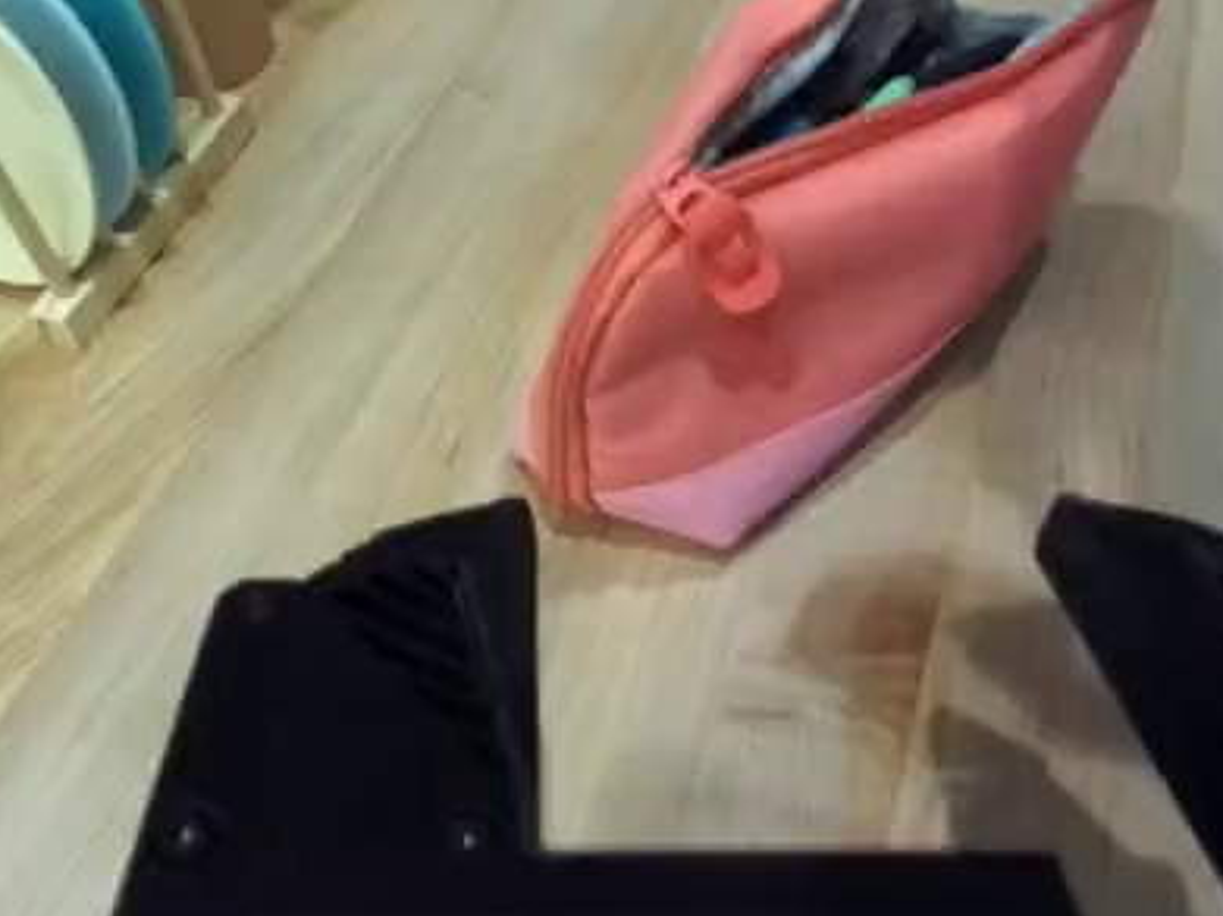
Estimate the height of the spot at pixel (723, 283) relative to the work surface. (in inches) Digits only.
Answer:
3
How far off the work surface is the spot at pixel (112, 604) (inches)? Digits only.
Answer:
0
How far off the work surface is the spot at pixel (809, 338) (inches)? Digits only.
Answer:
2
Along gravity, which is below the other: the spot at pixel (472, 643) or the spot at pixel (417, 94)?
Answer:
spot at pixel (417, 94)
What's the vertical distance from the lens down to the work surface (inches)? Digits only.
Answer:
11
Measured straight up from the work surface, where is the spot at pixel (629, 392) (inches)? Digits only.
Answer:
2
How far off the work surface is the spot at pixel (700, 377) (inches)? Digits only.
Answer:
2
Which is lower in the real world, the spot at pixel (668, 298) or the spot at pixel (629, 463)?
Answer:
spot at pixel (629, 463)
